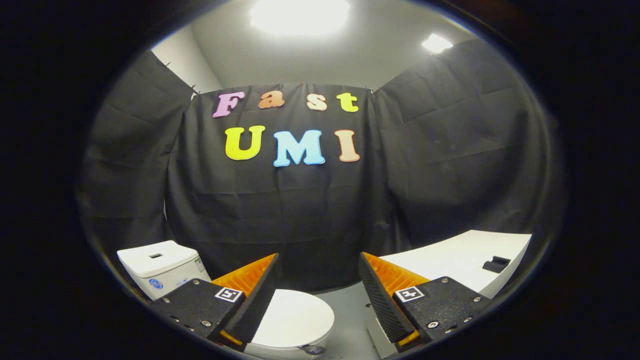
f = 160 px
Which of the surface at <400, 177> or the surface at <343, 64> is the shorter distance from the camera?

the surface at <400, 177>

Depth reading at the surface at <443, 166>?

about 30.7 inches

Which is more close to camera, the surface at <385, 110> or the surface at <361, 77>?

the surface at <385, 110>

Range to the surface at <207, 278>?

about 15.9 inches

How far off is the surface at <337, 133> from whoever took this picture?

about 46.6 inches

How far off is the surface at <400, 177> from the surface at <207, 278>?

about 49.9 inches

